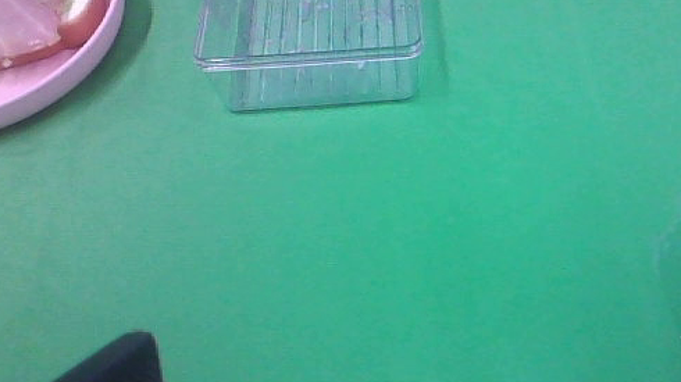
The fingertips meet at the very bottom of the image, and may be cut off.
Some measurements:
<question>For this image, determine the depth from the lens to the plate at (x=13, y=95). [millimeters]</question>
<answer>442 mm</answer>
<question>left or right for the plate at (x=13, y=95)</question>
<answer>left</answer>
